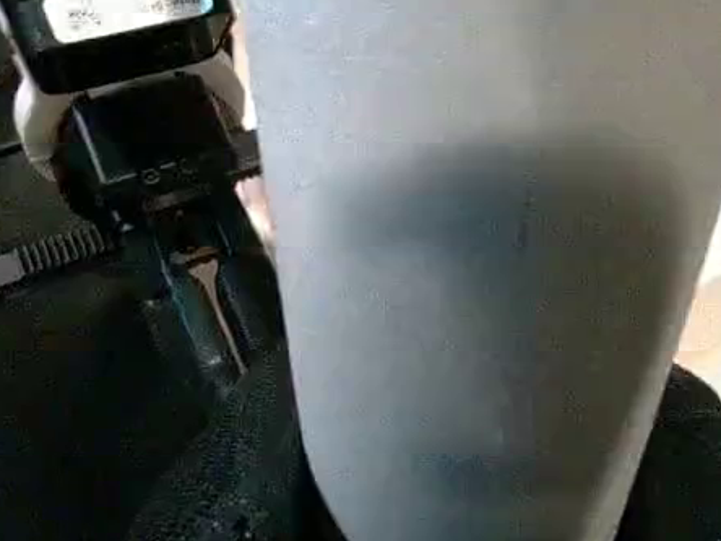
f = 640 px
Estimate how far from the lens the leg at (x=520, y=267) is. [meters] About 0.054 m.
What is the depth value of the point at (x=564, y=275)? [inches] About 2.1 in from the camera.
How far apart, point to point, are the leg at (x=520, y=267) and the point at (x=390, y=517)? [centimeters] Estimated: 3.3 cm.
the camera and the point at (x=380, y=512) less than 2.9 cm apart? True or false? false
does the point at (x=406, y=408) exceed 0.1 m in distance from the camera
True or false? false
